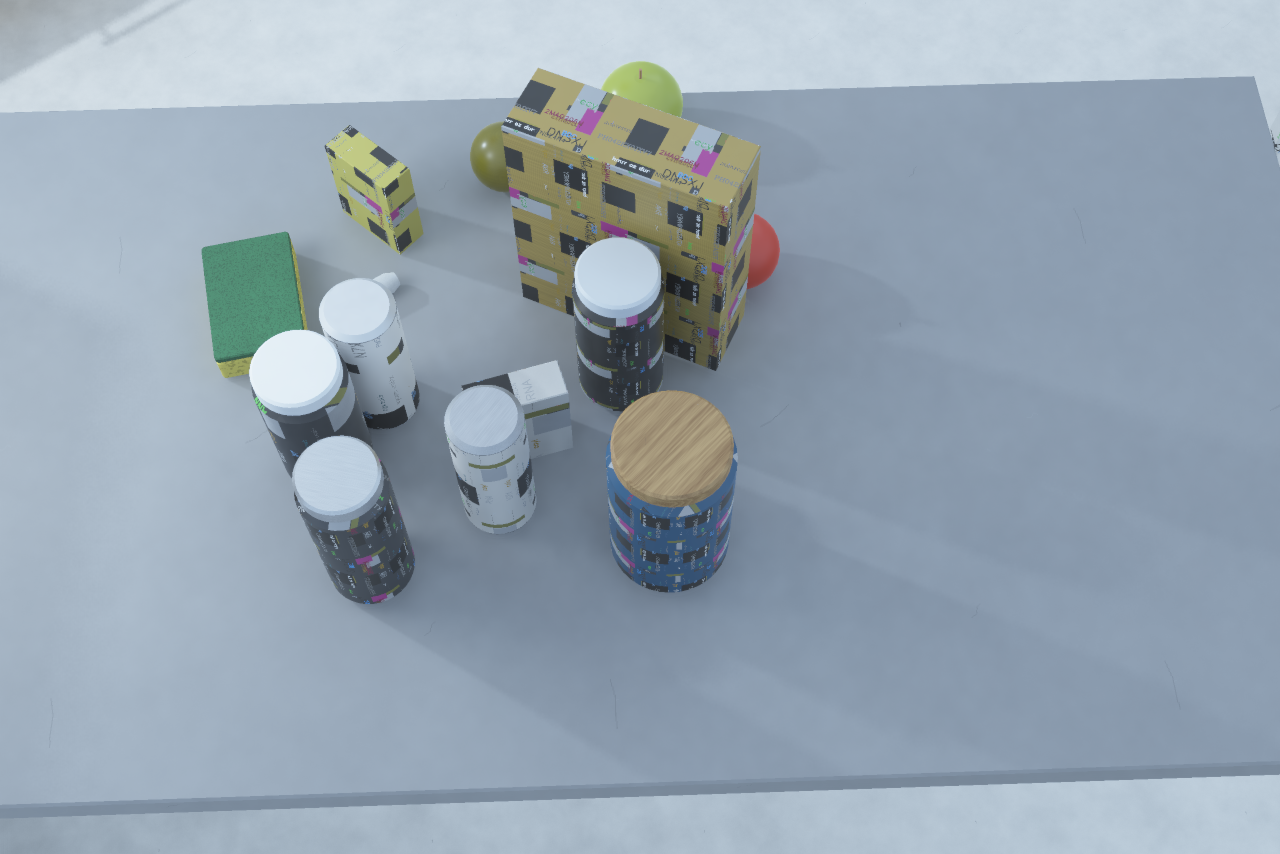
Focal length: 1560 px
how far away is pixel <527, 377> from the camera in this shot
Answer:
1099 mm
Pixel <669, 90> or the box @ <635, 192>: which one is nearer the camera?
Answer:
The box @ <635, 192>
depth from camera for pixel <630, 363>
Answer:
1114 mm
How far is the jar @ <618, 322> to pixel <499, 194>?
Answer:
261 mm
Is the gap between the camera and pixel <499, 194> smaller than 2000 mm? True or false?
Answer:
True
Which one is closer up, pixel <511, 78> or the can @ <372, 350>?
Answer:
The can @ <372, 350>
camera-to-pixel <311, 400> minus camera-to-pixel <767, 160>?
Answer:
-255 mm
